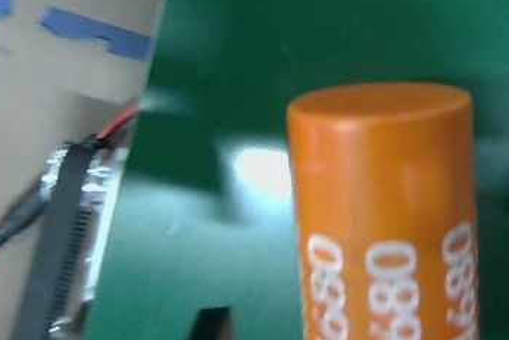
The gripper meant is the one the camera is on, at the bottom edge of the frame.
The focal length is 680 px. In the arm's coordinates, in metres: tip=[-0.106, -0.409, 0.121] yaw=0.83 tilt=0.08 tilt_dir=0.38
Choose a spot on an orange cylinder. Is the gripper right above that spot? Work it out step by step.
Orange cylinder: pixel (378, 150)
Spot straight below the gripper: (392, 323)
Gap right in the picture ≈ -0.003 m
Gap up in the picture ≈ 0.043 m
Picture right, in the arm's axes = (cos(yaw), sin(yaw)) = (cos(0.83), sin(0.83)) = (0.675, 0.738)
Picture up, in the arm's axes = (-sin(yaw), cos(yaw)) = (-0.738, 0.675)
Move = gap right × picture right + gap up × picture up = -0.003 × (0.675, 0.738) + 0.043 × (-0.738, 0.675) = (-0.034, 0.027) m
Target = tip + move = (-0.106, -0.409) + (-0.034, 0.027) = (-0.140, -0.382) m
Distance to move = √((-0.034)² + 0.027²) = 0.043 m
Lined up (within 0.02 m)? 0.043 ≥ 0.02, so no
